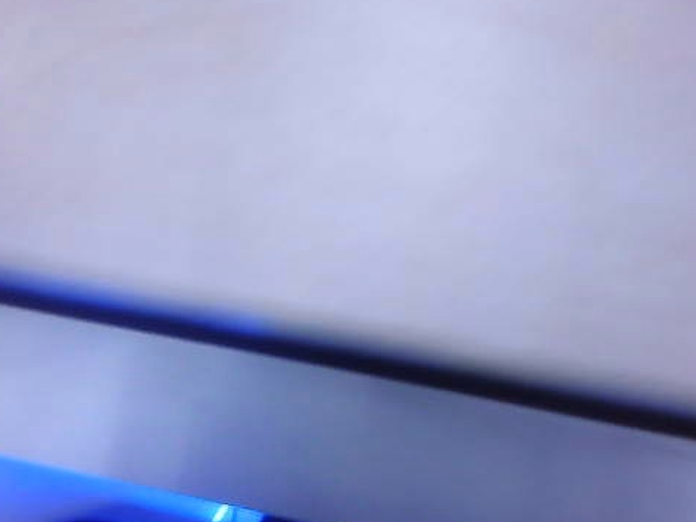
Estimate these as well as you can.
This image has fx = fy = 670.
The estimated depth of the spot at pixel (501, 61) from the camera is 0.067 m.
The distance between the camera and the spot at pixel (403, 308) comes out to 0.066 m.
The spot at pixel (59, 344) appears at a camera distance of 0.073 m.
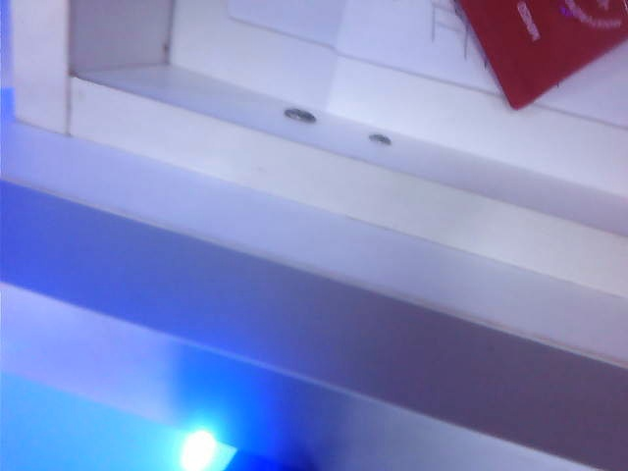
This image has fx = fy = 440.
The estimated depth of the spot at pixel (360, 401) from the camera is 0.079 m.
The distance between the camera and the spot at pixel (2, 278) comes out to 0.082 m.
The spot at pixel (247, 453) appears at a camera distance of 0.080 m.
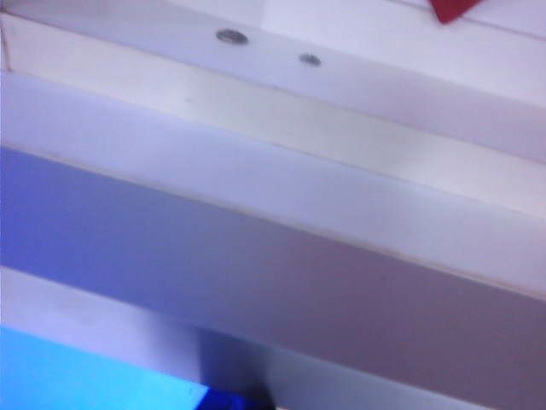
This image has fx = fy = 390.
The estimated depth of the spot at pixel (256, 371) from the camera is 0.080 m.
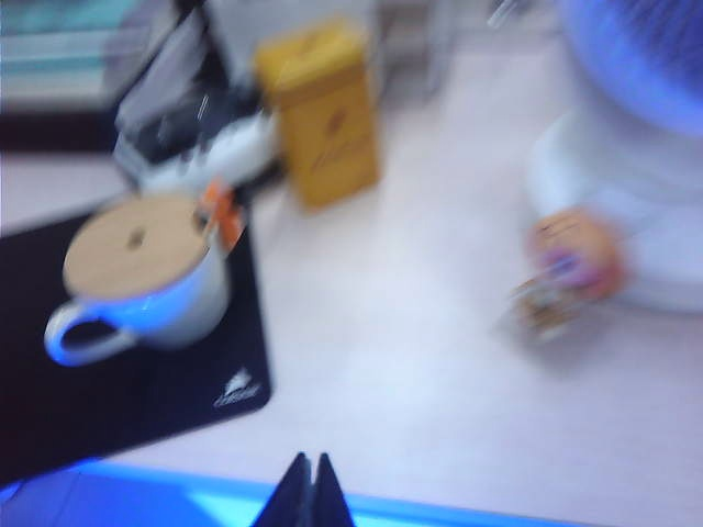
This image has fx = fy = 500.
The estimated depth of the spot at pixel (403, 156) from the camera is 0.503 m.
